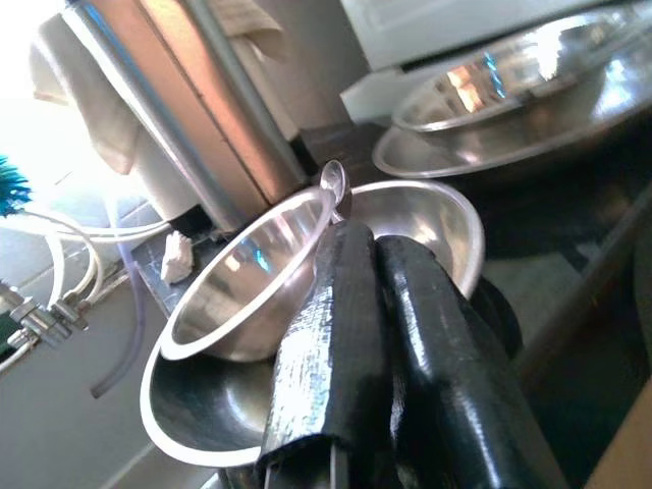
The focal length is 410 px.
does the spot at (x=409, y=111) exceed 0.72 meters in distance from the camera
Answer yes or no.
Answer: no
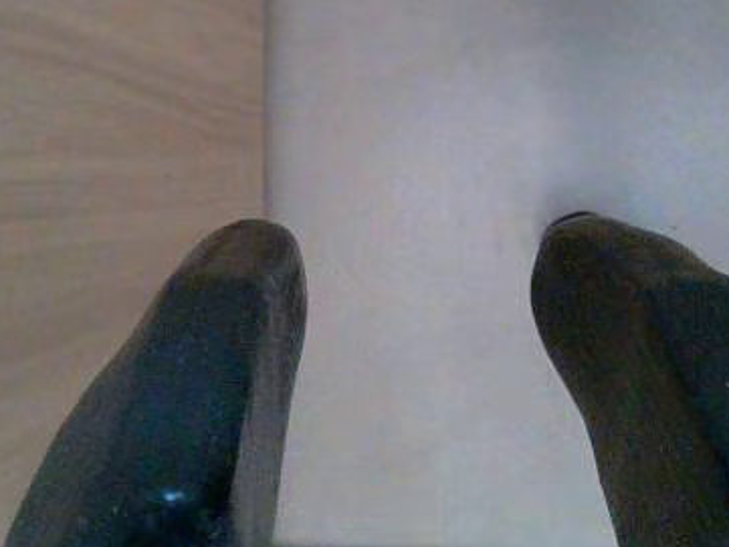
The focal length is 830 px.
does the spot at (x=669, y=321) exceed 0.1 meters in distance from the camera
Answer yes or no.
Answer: no
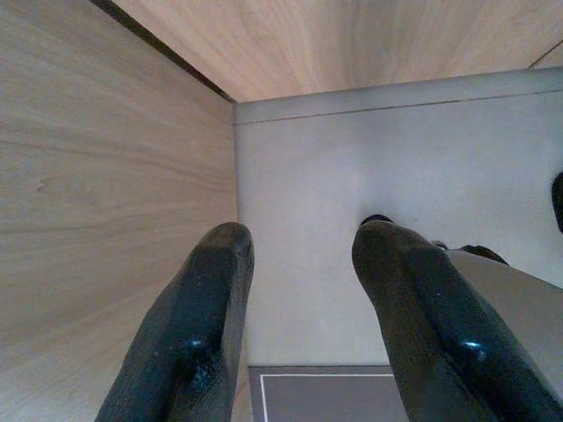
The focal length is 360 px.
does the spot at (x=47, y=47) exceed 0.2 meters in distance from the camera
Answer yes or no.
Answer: yes
